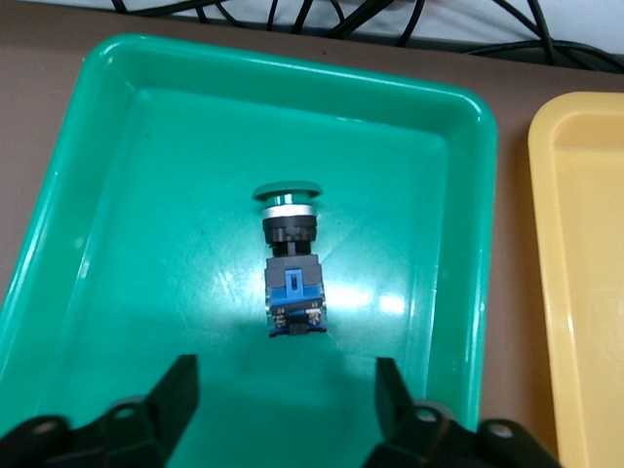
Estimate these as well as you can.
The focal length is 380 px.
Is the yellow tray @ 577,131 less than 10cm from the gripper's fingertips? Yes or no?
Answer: No.
